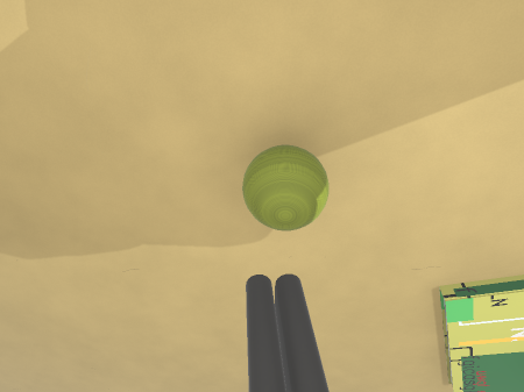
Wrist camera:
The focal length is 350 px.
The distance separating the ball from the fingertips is 4.9 cm.
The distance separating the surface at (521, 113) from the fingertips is 14.6 cm.
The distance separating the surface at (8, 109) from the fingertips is 17.2 cm.
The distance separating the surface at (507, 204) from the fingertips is 15.7 cm.
